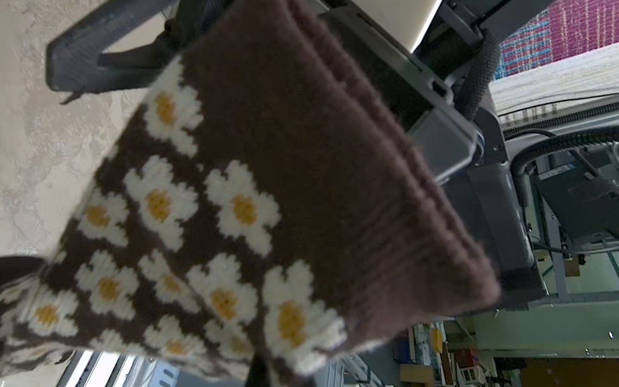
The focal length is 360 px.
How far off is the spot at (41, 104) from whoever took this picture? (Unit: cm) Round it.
34 cm from the camera.
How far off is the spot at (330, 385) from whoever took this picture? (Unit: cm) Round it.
75 cm from the camera.
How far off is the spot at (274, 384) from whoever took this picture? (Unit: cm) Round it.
8 cm from the camera.
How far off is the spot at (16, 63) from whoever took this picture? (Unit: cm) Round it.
33 cm from the camera.
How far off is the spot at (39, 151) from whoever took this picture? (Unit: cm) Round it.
34 cm from the camera.
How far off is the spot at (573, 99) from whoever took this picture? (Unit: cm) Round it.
68 cm from the camera.
